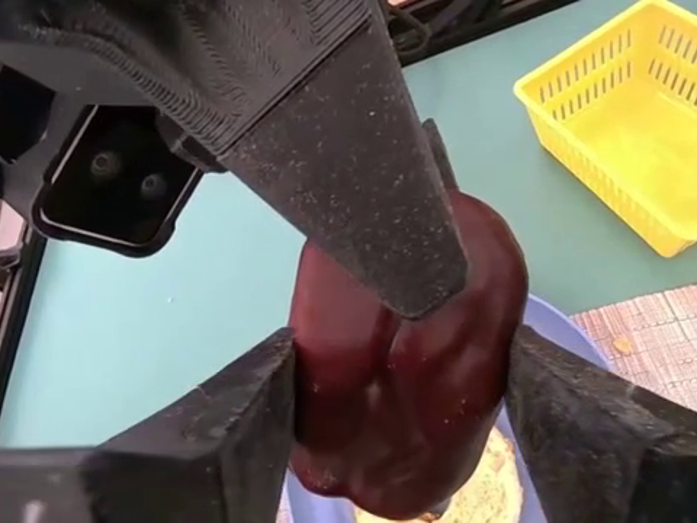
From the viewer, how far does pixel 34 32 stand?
0.066 m

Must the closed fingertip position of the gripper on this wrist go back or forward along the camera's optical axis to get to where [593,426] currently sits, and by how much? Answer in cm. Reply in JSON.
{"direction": "back", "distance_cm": 4.1}

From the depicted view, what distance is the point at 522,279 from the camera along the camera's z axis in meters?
0.099

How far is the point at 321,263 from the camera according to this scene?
3.82 inches

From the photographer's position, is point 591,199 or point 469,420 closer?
point 469,420

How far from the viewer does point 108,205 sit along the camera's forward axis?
0.143m

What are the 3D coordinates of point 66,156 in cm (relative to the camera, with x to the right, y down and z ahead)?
(-7.6, -2.9, 13.0)

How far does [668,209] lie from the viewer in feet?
0.928

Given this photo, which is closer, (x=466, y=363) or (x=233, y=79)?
(x=233, y=79)

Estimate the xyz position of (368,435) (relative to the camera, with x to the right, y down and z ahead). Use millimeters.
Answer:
(4, 37, 99)

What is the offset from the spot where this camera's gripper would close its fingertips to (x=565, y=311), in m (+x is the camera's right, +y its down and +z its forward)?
(0.120, 0.011, 0.176)

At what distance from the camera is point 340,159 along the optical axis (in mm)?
64

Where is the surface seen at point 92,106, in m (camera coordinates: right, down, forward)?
(-0.069, -0.042, 0.129)

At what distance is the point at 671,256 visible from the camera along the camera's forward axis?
10.76 inches

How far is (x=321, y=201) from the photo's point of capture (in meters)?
0.066

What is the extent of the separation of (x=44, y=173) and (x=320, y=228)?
0.100 meters

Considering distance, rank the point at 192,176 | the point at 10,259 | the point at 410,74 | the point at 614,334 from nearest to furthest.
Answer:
the point at 192,176 → the point at 614,334 → the point at 410,74 → the point at 10,259

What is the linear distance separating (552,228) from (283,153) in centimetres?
28.9

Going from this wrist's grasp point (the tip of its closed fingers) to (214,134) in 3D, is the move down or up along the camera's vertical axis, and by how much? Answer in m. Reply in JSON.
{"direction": "up", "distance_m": 0.037}

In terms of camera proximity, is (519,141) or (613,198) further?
(519,141)

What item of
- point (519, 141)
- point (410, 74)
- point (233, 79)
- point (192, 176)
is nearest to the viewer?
point (233, 79)

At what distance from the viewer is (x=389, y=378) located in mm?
96

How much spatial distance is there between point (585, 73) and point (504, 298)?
0.934ft

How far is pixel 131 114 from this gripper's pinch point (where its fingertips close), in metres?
0.103

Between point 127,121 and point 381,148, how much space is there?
10.2cm

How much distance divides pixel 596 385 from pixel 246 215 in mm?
388
